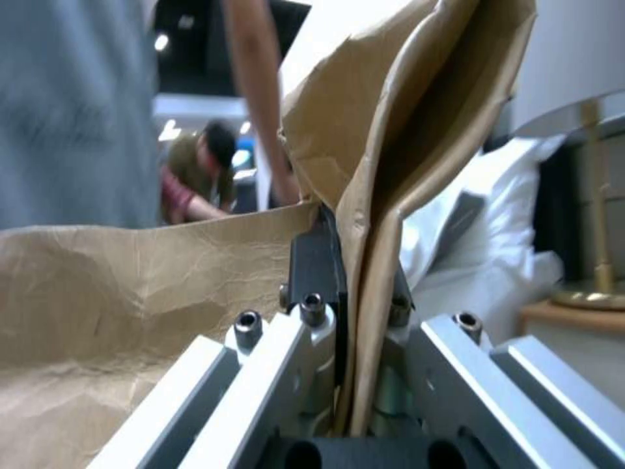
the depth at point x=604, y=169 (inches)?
Roughly 31.6 in
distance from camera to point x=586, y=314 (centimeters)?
Roughly 64.5 cm
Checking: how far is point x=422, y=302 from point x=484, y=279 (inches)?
Roughly 7.1 in
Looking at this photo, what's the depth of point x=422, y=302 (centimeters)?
Roughly 70.2 cm
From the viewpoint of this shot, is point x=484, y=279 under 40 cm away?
No
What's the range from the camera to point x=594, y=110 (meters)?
Roughly 0.688 m
